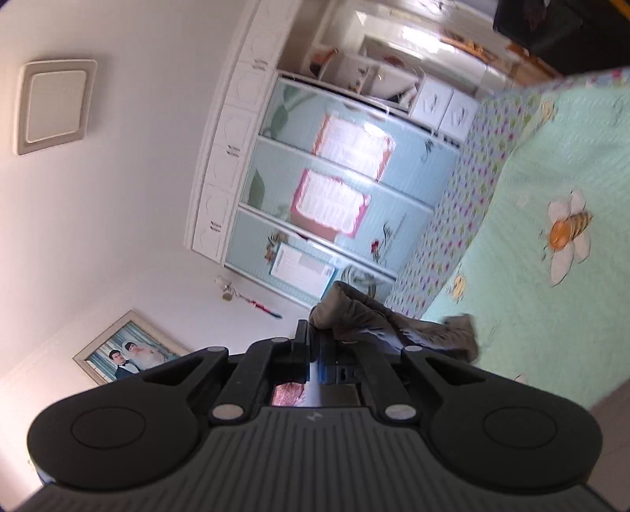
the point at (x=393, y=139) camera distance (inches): 86.6
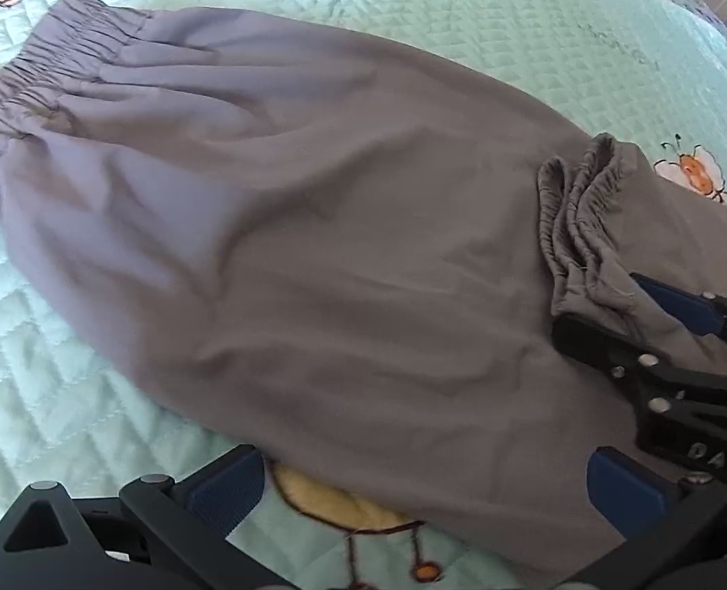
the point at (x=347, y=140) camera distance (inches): 8.7
